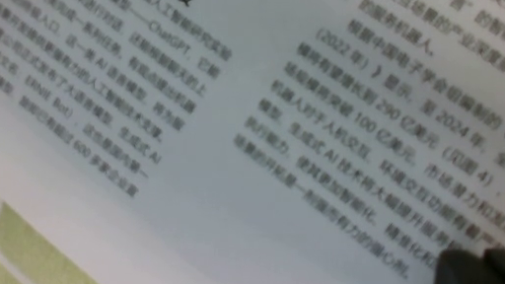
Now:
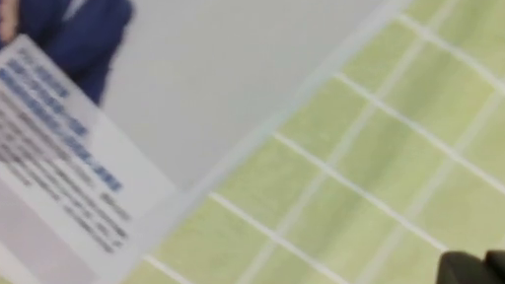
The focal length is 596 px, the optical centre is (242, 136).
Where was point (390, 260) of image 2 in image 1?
out of view
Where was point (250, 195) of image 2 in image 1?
out of view
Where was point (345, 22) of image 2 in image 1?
out of view
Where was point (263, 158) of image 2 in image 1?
out of view
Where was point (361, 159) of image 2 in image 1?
out of view
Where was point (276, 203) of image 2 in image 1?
out of view
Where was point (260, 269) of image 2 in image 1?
out of view
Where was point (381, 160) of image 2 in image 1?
out of view
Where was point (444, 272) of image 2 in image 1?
on the gripper
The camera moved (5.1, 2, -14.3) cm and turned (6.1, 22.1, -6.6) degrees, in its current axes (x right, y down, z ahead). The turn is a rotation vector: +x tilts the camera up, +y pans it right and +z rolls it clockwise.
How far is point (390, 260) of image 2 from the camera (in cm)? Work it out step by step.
Same point in image 1: out of view, so can't triangulate
Depth by eye ≈ 28.7 cm
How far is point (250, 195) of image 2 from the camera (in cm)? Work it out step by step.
Same point in image 1: out of view, so can't triangulate
Depth by eye ≈ 28.3 cm
